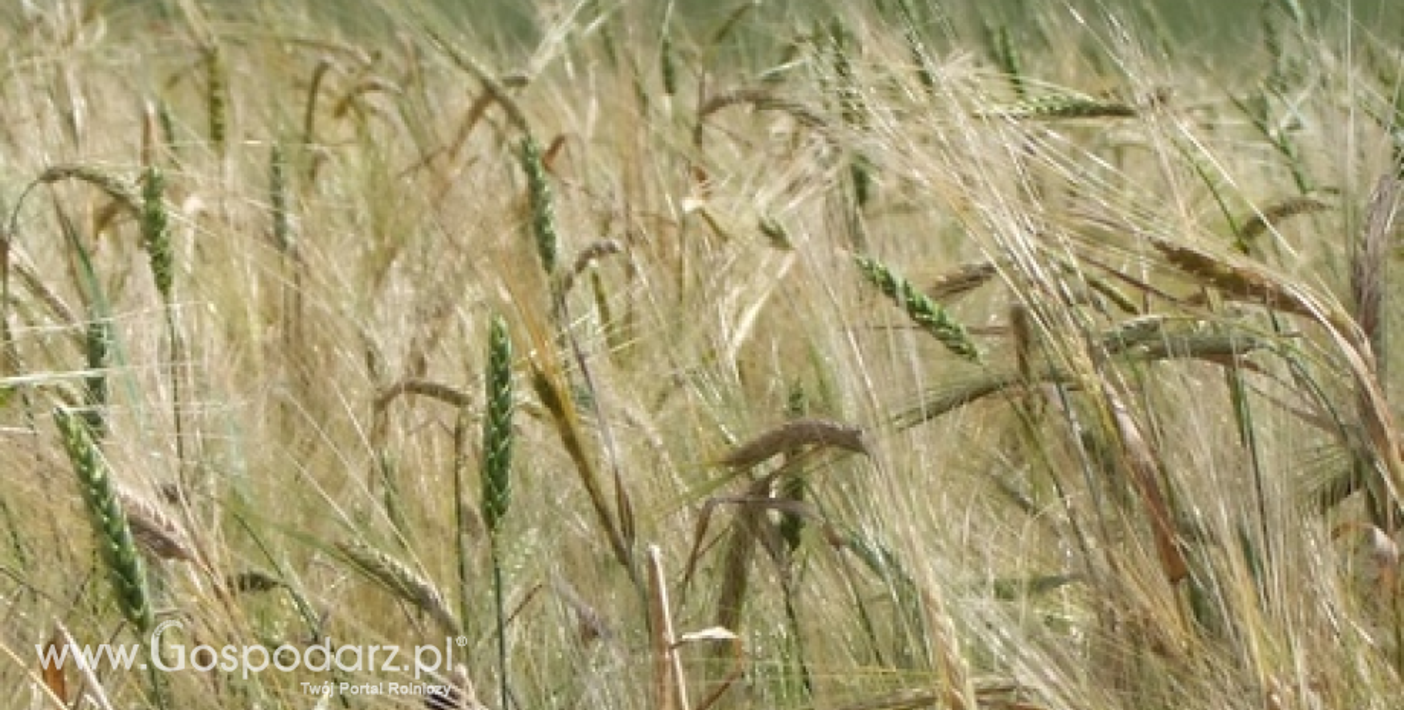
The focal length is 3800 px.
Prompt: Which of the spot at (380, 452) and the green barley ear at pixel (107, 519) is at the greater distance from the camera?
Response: The spot at (380, 452).

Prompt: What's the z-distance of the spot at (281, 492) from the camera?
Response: About 181.1cm.

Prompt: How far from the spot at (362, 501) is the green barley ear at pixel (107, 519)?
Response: About 44.6cm.

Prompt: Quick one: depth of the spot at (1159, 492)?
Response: About 145.1cm.

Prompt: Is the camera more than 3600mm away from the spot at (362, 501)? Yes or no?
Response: No.

